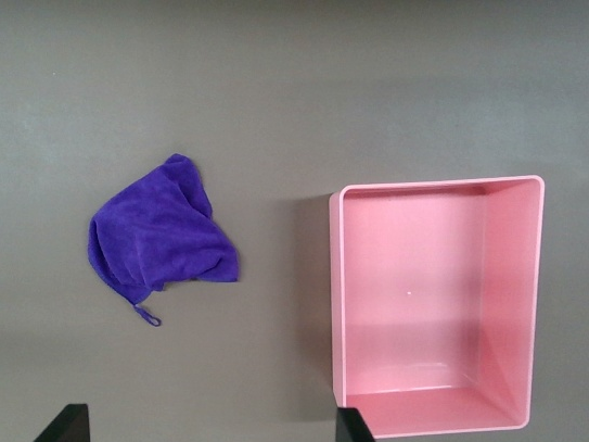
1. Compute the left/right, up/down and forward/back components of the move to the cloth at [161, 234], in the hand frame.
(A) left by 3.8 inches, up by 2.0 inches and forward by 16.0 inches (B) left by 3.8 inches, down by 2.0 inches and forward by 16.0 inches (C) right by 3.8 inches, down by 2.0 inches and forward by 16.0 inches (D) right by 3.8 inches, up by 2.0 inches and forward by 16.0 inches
(A) left by 3.8 inches, up by 2.0 inches and forward by 16.0 inches
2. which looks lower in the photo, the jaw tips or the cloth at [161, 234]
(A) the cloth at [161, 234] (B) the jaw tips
(B) the jaw tips
